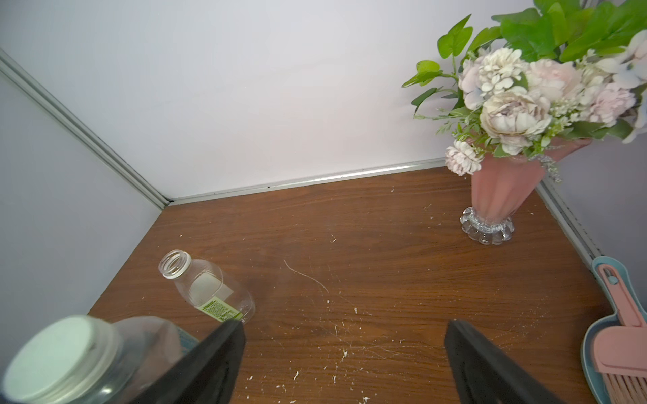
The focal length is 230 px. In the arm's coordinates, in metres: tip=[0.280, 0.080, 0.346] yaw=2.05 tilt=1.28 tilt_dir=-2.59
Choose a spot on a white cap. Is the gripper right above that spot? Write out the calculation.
White cap: pixel (91, 341)
Going straight down, the gripper lands: below the picture
Gap right in the picture ~ -0.157 m
Gap up in the picture ~ 0.010 m
Picture right, in the arm's axes = (cos(yaw), sin(yaw)) = (cos(2.05), sin(2.05)) = (-0.461, 0.887)
Picture up, in the arm's axes = (-sin(yaw), cos(yaw)) = (-0.887, -0.461)
Move = gap right * picture right + gap up * picture up = -0.157 * (-0.461, 0.887) + 0.010 * (-0.887, -0.461) = (0.064, -0.144) m
Target = tip + move = (0.280, 0.080) + (0.064, -0.144) = (0.344, -0.064) m
Distance to move = sqrt(0.064**2 + (-0.144)**2) = 0.158 m
Lined up (within 0.02 m)? 0.158 >= 0.02, so no
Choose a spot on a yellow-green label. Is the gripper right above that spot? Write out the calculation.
Yellow-green label: pixel (214, 307)
Going straight down, the gripper lands: below the picture
Gap right in the picture ~ -0.278 m
Gap up in the picture ~ 0.134 m
Picture right, in the arm's axes = (cos(yaw), sin(yaw)) = (cos(2.05), sin(2.05)) = (-0.461, 0.887)
Picture up, in the arm's axes = (-sin(yaw), cos(yaw)) = (-0.887, -0.461)
Move = gap right * picture right + gap up * picture up = -0.278 * (-0.461, 0.887) + 0.134 * (-0.887, -0.461) = (0.009, -0.308) m
Target = tip + move = (0.280, 0.080) + (0.009, -0.308) = (0.289, -0.228) m
Distance to move = sqrt(0.009**2 + (-0.308)**2) = 0.308 m
Lined up (within 0.02 m)? 0.308 >= 0.02, so no
